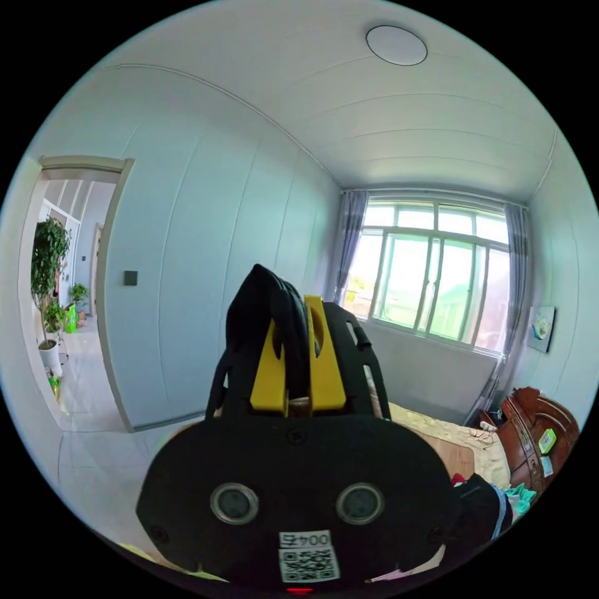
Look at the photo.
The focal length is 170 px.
<question>For this image, determine the depth of point column 317, row 151.
A. 3.2 feet B. 6.3 feet C. 12.4 feet</question>
<answer>B</answer>
<question>Does point column 417, row 235 fall at a range of less than 20 feet from the camera?
A. No B. Yes</question>
<answer>B</answer>
<question>From the camera, how far is point column 372, row 178?
A. 1.6 feet B. 3.4 feet C. 7.4 feet</question>
<answer>C</answer>
<question>how far away is point column 417, row 235 from point column 317, row 151
A. 3.4 feet B. 6.5 feet C. 0.9 feet D. 1.7 feet</question>
<answer>B</answer>
